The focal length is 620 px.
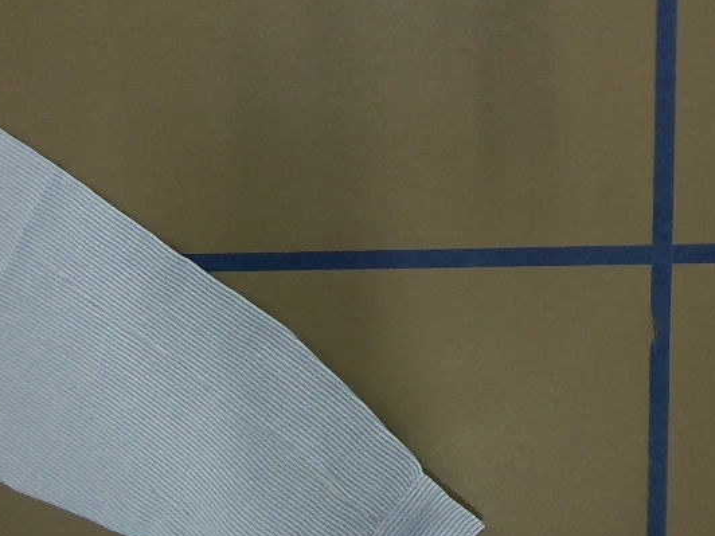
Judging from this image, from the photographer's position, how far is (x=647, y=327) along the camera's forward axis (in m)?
0.315

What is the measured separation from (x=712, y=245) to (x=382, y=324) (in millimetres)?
172

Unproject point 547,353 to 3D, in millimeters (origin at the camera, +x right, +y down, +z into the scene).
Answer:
(99, 45, 321)

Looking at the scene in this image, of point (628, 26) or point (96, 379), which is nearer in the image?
point (628, 26)

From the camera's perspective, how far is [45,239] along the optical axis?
346 millimetres

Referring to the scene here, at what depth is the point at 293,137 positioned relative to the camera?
32.9 cm

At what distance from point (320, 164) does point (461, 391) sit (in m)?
0.141

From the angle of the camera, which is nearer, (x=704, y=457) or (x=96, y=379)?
(x=704, y=457)

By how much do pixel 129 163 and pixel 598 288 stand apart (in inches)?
10.10

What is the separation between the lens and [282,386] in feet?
1.083

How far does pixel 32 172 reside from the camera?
34.4cm

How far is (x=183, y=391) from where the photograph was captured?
339 mm

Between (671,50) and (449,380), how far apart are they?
0.200 meters

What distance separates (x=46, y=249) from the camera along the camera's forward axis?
0.346 metres

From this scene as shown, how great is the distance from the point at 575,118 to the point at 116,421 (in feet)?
0.963

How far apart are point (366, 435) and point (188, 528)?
0.372 feet

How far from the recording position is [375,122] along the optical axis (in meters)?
0.324

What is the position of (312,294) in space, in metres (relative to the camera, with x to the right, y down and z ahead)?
(-0.024, 0.014, 0.333)

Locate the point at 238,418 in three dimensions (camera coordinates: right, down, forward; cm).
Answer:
(-6.4, 8.1, 33.4)

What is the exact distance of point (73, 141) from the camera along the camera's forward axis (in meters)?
0.341

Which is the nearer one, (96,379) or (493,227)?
(493,227)
